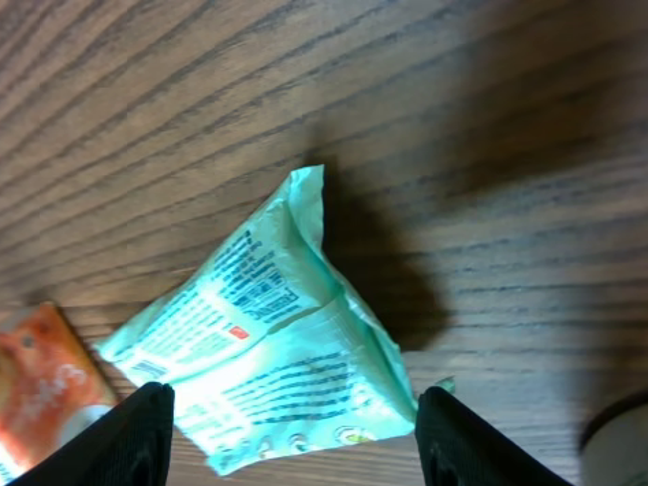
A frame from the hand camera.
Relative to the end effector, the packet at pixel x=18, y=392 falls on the left.
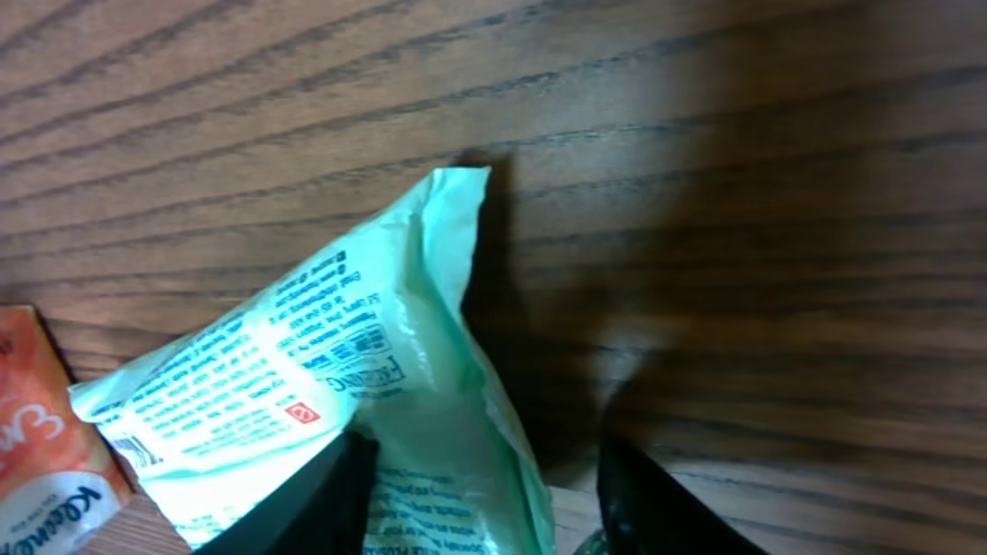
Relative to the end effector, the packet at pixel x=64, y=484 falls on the left.
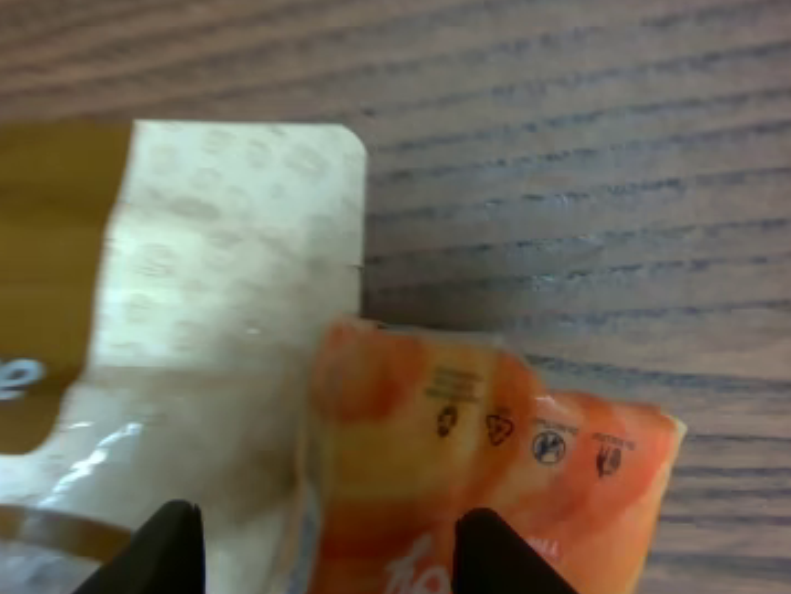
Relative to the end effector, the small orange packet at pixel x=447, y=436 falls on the right.
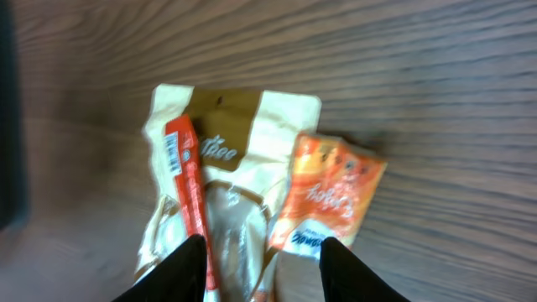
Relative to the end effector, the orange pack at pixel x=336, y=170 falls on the right.
